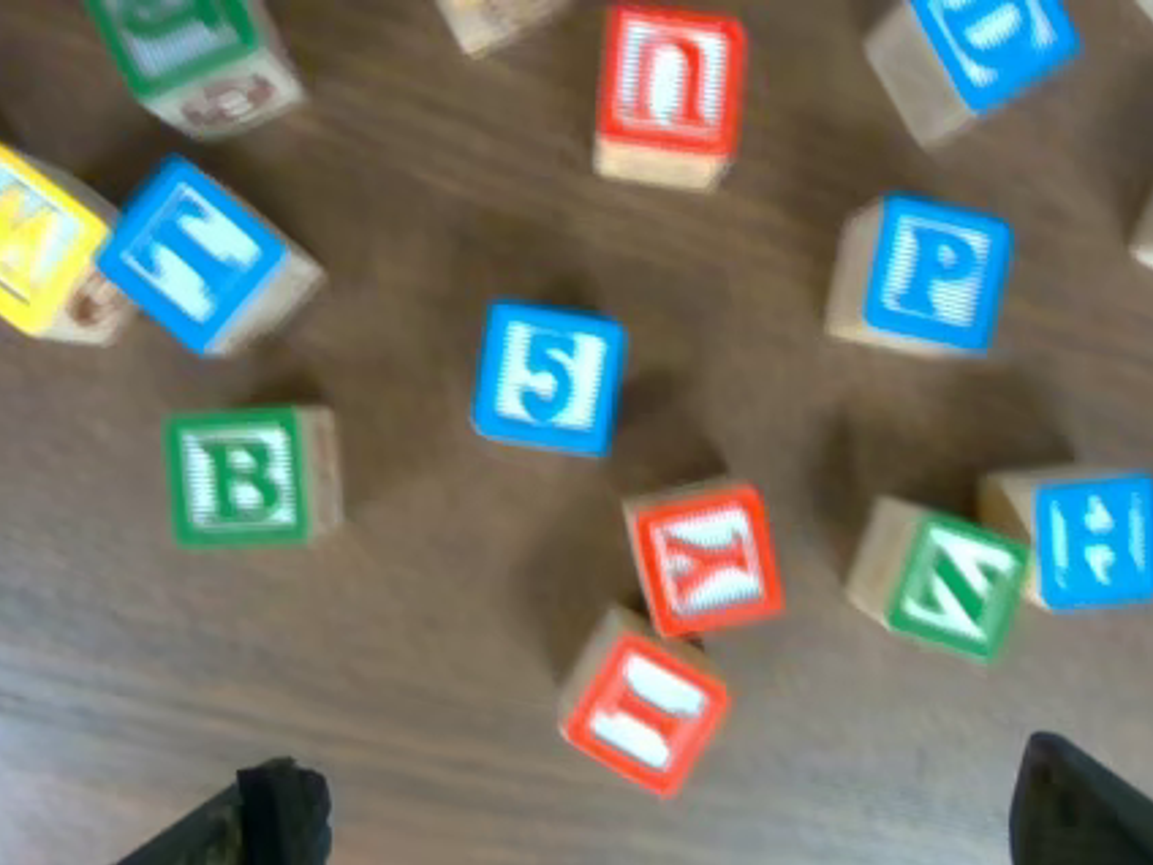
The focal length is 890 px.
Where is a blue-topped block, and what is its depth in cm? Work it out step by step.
Pixel: (550, 349)
Edges: (539, 446), (560, 311)
Span in pixels = √((560 − 539)² + (446 − 311)²) = 137 px
True span ≈ 3.1 cm
Depth = focal length × true span / span in pixels = 890 × 3.1 / 137 = 20.1 cm
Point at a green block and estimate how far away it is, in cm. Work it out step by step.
Pixel: (961, 580)
Edges: (903, 566), (1016, 606)
Span in pixels = √((1016 − 903)² + (606 − 566)²) = 120 px
True span ≈ 3.0 cm
Depth = focal length × true span / span in pixels = 890 × 3.0 / 120 = 22.2 cm
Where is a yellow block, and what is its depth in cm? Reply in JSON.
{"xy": [6, 235], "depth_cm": 18.8}
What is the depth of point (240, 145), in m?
0.218
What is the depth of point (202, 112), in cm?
20.2
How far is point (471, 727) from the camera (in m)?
0.238
